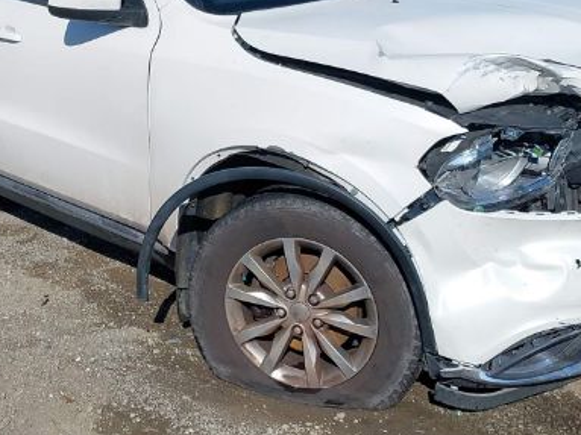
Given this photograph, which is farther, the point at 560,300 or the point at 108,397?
the point at 108,397

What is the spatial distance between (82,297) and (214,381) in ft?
3.26

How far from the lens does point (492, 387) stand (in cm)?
320

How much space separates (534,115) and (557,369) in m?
0.77

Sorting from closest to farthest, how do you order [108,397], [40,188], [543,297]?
[543,297] < [108,397] < [40,188]

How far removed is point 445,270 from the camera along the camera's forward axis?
3126 mm

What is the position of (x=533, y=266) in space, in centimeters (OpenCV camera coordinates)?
(71, 14, 310)

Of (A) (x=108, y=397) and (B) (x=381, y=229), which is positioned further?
(A) (x=108, y=397)

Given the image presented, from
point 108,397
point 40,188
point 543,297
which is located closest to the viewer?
point 543,297

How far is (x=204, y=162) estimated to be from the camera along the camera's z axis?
143 inches

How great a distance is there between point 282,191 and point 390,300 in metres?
0.53

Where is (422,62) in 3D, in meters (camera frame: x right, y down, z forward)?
(0.40, -0.48, 3.12)

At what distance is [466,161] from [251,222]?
2.57 feet

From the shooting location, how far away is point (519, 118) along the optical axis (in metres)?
3.12

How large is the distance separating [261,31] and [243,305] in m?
0.98

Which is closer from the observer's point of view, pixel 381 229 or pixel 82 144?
pixel 381 229

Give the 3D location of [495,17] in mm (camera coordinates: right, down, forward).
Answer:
(712, -702, 3557)

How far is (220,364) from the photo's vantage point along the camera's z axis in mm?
3746

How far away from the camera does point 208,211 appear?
373 centimetres

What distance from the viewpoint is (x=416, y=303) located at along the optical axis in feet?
10.6

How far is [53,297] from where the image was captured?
15.0ft

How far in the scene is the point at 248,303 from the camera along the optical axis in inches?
143

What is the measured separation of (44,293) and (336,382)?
172cm
